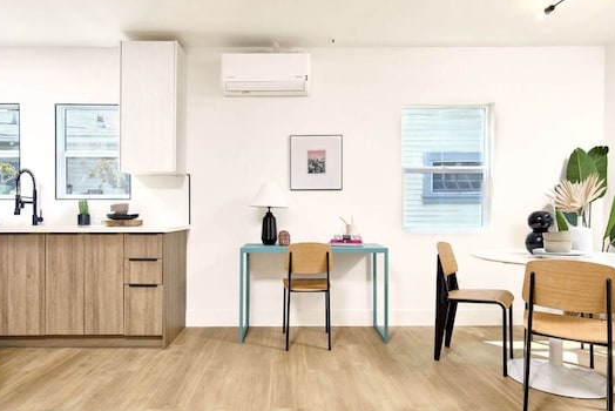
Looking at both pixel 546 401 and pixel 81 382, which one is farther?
pixel 81 382

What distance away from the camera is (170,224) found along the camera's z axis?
3.70 metres

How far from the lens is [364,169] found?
3.67 metres

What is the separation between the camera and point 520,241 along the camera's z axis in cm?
360

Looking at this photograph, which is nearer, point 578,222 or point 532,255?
point 532,255

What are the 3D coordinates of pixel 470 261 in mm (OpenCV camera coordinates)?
(1636, 559, 3645)

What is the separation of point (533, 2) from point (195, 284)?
3.83 metres

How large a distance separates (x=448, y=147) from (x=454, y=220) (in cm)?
75

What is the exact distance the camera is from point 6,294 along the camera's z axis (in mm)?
3105

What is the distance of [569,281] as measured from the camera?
5.86 feet

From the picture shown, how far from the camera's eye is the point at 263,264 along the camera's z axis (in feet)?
12.1

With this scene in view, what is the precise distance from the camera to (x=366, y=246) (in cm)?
332

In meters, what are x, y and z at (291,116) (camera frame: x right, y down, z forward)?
(-0.15, -0.88, 3.69)

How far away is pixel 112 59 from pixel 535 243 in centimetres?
417

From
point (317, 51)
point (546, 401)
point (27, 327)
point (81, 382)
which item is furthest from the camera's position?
point (317, 51)

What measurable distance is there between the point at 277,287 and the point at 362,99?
6.70ft

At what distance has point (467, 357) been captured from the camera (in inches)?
109

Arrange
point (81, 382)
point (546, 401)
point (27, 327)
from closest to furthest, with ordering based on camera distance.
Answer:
point (546, 401), point (81, 382), point (27, 327)

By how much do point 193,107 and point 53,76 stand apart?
1.40 metres

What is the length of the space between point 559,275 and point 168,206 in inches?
129

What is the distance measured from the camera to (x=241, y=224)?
3701 millimetres

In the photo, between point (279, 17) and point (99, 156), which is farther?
point (99, 156)

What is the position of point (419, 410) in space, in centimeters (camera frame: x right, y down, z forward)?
(62, 112, 201)
